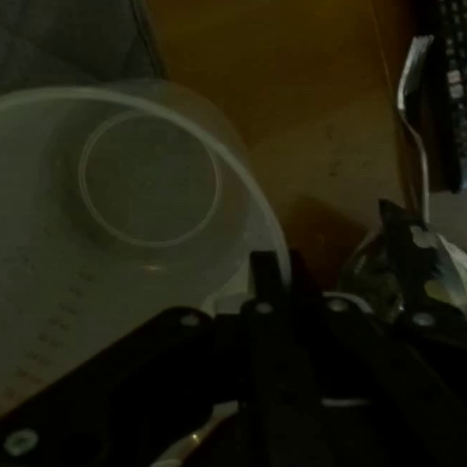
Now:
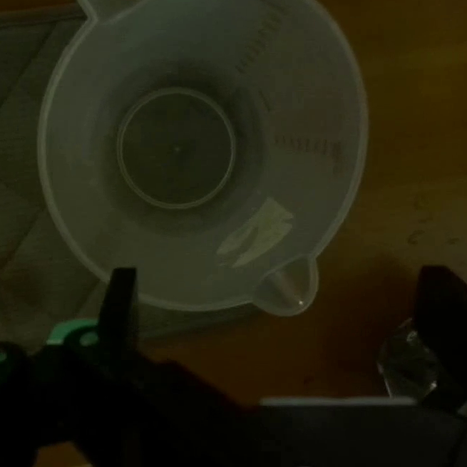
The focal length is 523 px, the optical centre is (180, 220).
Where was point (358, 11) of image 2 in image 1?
out of view
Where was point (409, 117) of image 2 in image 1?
[305, 47]
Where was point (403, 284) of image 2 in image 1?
[333, 218]
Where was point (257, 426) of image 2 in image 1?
on the gripper
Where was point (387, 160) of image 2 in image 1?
[294, 96]
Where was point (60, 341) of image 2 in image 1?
on the gripper
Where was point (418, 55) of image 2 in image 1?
out of view
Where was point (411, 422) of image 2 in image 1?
on the gripper
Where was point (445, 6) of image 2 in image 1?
out of view
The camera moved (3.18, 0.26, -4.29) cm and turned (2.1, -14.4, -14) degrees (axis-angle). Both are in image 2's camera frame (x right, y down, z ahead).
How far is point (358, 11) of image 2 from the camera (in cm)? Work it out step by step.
Match in image 1: out of view, so can't triangulate
Depth ≈ 33.5 cm
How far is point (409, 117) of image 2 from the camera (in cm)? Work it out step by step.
Match in image 1: (305, 47)
Lens distortion: small
With the camera's turn undone = (305, 47) rotated by (-2.1, 14.4, 14) degrees = (494, 106)
Shift in x = 494 − 409 = 85 px
Pixels from centre = 494 − 180 = 314 px
Depth = (focal length × move right − pixels from centre × move ahead) ÷ shift = (523 × 3.18 − 314 × (-4.29)) ÷ 85 = (1663.14 − (-1347.06)) ÷ 85 = 3010.2 ÷ 85 = 35.4 cm
